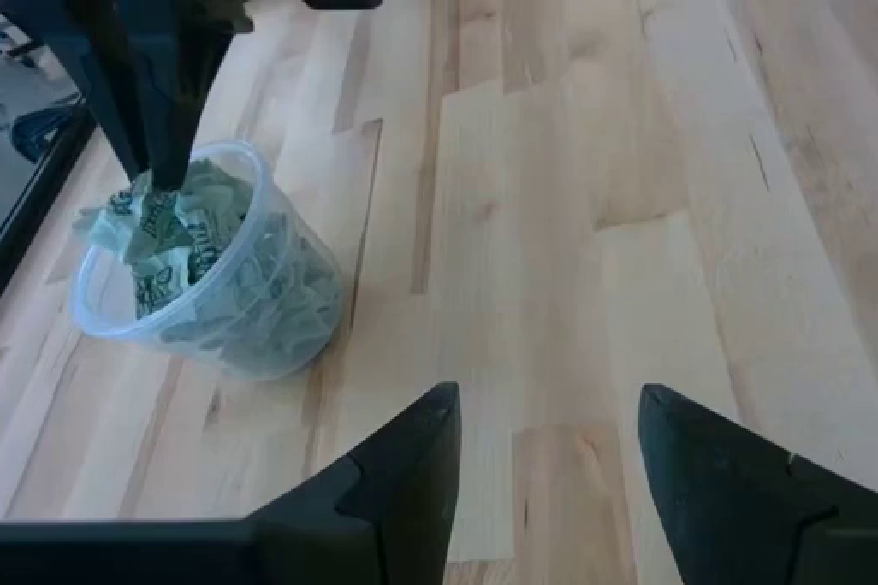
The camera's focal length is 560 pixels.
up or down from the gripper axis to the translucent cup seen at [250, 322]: down
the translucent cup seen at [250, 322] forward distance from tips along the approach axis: 13.0 cm
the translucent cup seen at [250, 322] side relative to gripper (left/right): left
